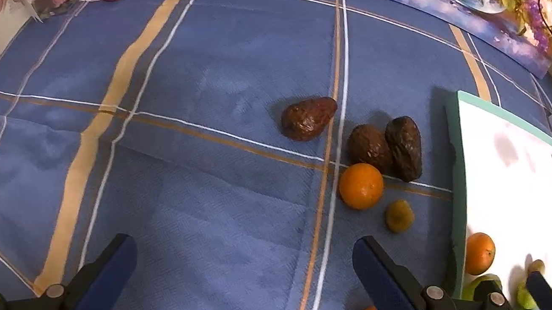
the small brownish fruit at pixel (305,120) est. width = 1.2 inches
lens-to-orange at pixel (361,183) distance = 6.9 inches
camera-to-small brownish fruit at pixel (305,120) distance = 7.8 inches
